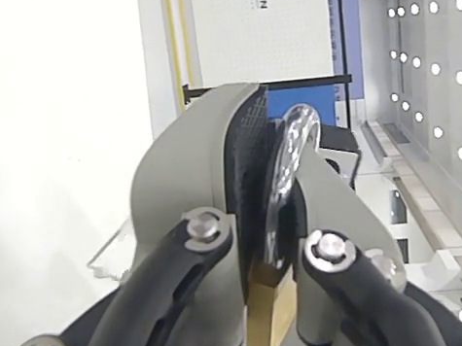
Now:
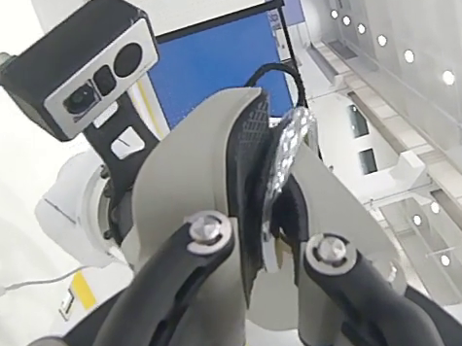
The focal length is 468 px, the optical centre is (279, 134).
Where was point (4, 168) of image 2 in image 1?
[89, 192]
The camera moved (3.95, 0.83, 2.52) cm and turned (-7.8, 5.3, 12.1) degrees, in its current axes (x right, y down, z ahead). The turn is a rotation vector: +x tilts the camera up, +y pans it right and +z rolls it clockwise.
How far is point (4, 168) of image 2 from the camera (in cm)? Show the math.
In image 1: (89, 192)
Lens distortion: too large to triangulate
Depth by eye ~ 47.7 cm
